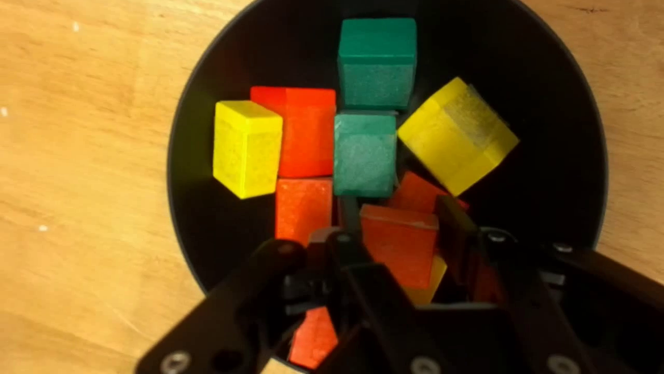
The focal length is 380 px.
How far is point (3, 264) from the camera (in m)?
0.256
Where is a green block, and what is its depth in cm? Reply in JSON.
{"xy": [376, 60], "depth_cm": 16.6}
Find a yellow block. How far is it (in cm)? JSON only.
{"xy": [455, 133], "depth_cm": 16.7}
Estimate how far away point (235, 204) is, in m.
0.195
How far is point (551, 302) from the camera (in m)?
0.088
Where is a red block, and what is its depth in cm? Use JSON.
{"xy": [305, 105], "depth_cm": 17.4}
